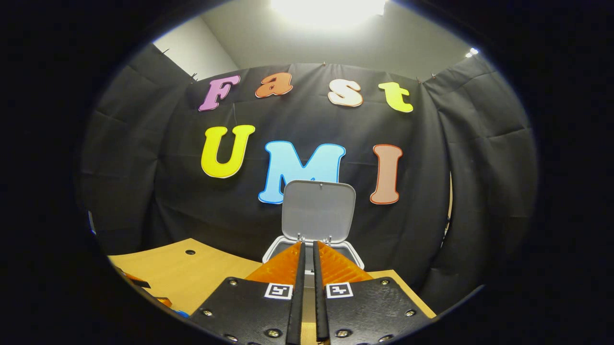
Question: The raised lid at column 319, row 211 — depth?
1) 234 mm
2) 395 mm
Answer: 2) 395 mm

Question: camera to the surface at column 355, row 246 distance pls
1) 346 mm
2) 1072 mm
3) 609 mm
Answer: 3) 609 mm

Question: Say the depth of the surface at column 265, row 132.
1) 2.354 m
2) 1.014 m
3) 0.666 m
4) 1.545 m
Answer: 3) 0.666 m

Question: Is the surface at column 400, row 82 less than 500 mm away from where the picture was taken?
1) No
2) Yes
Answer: 1) No

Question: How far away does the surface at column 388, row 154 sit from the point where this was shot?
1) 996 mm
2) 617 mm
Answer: 2) 617 mm

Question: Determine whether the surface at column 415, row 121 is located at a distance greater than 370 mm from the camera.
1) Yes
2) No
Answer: 1) Yes

